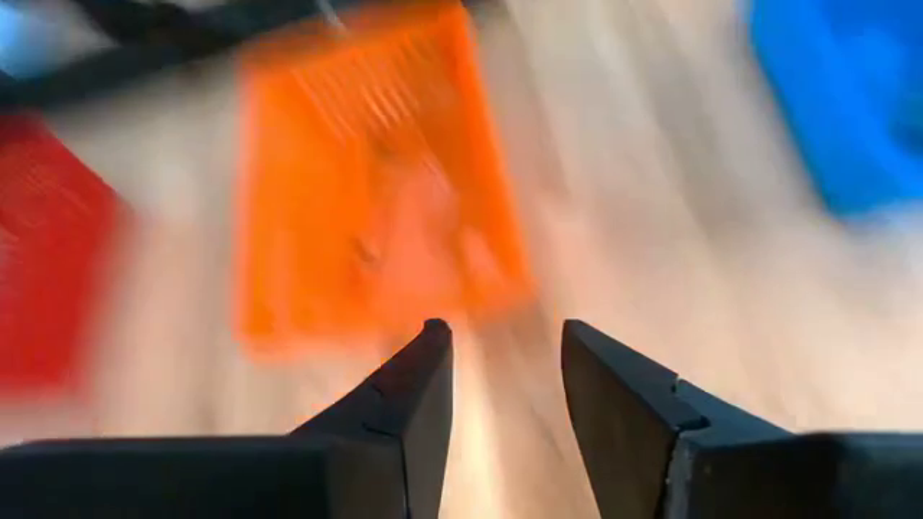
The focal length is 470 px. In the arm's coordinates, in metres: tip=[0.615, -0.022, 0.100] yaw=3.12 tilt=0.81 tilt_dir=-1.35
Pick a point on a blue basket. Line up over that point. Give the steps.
Blue basket: pixel (854, 56)
Where the gripper would land: (550, 397)
Gap right in the picture ≈ 0.152 m
Gap up in the picture ≈ 0.149 m
Picture right, in the arm's axes = (cos(yaw), sin(yaw)) = (cos(3.12), sin(3.12)) = (-1.000, 0.022)
Picture up, in the arm's axes = (-sin(yaw), cos(yaw)) = (-0.022, -1.000)
Move = gap right × picture right + gap up × picture up = 0.152 × (-1.000, 0.022) + 0.149 × (-0.022, -1.000) = (-0.155, -0.146) m
Target = tip + move = (0.615, -0.022) + (-0.155, -0.146) = (0.460, -0.168) m
Length of the move = √((-0.155)² + (-0.146)²) = 0.213 m
Lined up already (within 0.02 m)? 0.213 ≥ 0.02, so no
